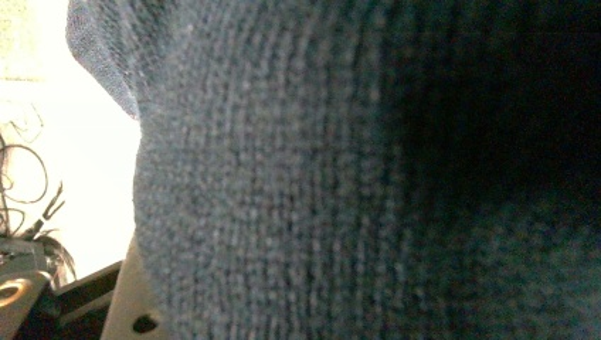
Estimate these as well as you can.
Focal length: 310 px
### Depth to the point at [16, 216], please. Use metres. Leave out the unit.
1.28

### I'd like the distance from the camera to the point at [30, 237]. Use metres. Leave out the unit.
1.26

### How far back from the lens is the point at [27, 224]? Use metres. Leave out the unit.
1.26

